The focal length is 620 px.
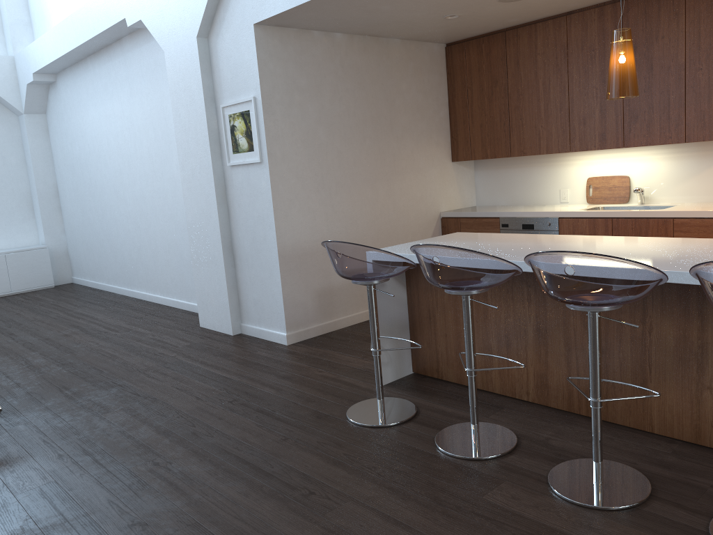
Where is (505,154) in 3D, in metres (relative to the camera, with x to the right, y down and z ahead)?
(1.40, -1.06, 5.81)

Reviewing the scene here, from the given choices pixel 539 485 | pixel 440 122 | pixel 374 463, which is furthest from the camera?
pixel 440 122

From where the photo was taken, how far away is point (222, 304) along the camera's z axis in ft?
18.1

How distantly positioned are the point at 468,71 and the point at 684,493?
177 inches

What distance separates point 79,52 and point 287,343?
15.6 ft

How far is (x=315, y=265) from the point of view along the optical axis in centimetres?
518

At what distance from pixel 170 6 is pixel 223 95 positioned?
3.19 feet

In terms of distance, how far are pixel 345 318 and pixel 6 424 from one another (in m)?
2.67

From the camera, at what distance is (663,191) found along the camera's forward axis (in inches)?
204

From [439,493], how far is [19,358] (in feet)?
14.0

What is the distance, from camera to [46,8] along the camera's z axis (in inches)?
329

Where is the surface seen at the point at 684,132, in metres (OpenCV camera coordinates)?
(2.46, -1.02, 4.63)

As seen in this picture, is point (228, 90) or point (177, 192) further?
point (177, 192)

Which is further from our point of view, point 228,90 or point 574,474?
point 228,90

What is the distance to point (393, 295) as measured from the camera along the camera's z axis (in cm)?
325

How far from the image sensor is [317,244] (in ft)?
17.0

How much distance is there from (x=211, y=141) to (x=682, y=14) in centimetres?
376

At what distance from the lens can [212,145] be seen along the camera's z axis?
5.24m

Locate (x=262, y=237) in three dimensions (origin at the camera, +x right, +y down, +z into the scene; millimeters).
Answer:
(-771, -248, 5048)

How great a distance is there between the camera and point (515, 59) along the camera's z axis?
18.2ft

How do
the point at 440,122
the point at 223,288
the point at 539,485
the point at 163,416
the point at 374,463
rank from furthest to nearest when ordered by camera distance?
1. the point at 440,122
2. the point at 223,288
3. the point at 163,416
4. the point at 374,463
5. the point at 539,485

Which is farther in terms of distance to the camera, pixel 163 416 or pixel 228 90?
pixel 228 90

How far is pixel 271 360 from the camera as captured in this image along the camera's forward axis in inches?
183
